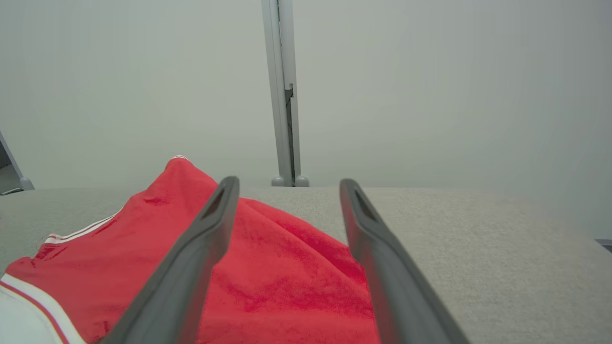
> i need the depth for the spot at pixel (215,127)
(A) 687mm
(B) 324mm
A
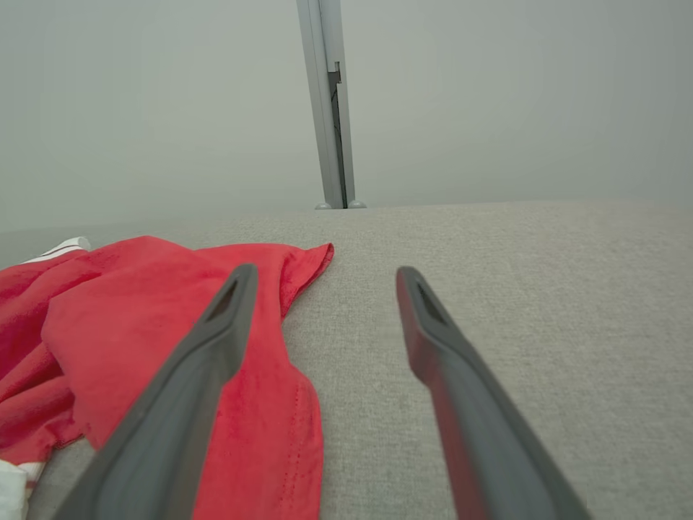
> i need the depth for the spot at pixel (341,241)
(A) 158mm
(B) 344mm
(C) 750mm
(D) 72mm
B
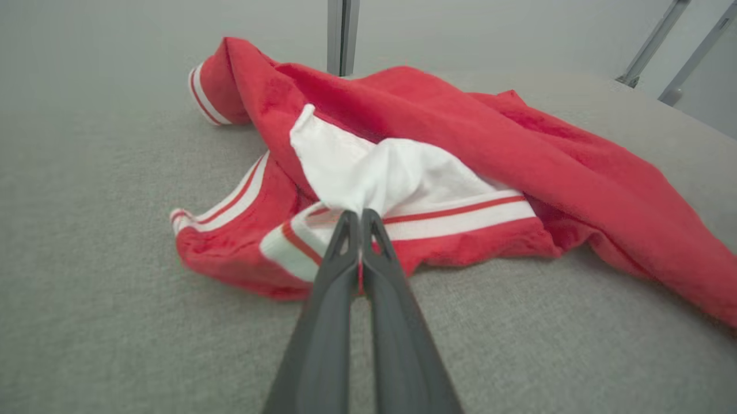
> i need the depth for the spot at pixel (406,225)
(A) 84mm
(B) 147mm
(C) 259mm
B
